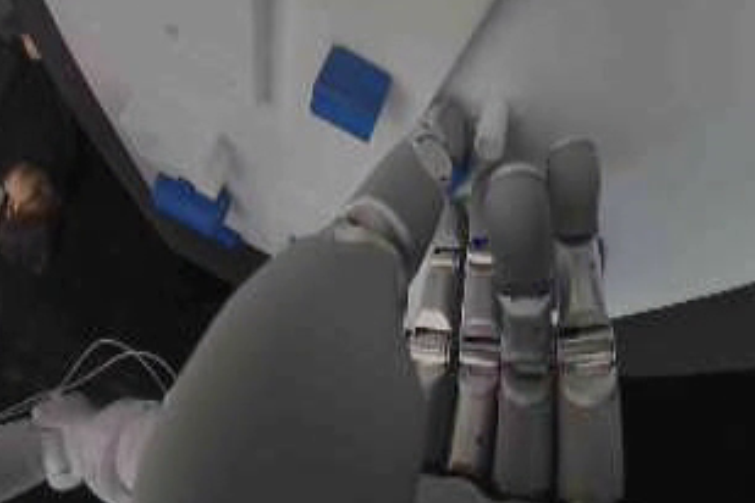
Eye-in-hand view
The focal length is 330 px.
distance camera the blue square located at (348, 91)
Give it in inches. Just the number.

3.6

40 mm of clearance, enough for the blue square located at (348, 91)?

yes

